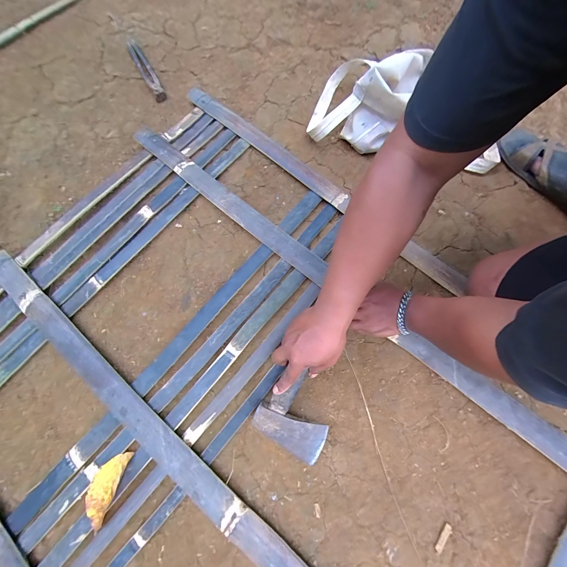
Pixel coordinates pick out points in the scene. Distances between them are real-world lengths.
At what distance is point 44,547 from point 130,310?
389 millimetres

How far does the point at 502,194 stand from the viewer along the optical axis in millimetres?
570

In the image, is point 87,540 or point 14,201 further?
point 14,201

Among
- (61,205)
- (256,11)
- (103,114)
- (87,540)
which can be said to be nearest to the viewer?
(87,540)

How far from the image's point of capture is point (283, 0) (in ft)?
2.440

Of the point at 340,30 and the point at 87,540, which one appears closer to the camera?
the point at 87,540

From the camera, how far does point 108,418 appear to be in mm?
456

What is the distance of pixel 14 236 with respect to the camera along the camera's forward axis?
1.917 ft

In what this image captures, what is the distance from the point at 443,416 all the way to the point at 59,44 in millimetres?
1260

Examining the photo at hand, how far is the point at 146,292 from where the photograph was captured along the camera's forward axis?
534 millimetres

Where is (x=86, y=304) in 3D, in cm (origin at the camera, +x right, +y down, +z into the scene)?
(-39.5, 4.3, 52.4)

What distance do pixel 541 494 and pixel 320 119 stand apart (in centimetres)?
84.3

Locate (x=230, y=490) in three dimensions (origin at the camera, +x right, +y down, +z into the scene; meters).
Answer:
(-0.084, 0.331, 0.417)

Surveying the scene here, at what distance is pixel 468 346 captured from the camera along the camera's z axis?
0.280 meters

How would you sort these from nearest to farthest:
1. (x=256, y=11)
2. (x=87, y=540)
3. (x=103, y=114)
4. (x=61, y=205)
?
1. (x=87, y=540)
2. (x=61, y=205)
3. (x=103, y=114)
4. (x=256, y=11)

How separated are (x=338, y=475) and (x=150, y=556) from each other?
0.322m

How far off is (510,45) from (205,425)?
22.74 inches

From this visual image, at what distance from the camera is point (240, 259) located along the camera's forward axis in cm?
54.6

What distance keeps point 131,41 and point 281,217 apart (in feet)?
2.161

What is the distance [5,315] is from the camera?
0.515 meters

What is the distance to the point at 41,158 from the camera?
606 mm

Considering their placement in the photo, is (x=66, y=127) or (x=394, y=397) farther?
(x=66, y=127)

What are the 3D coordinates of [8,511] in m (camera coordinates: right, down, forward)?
(-0.454, 0.377, 0.431)
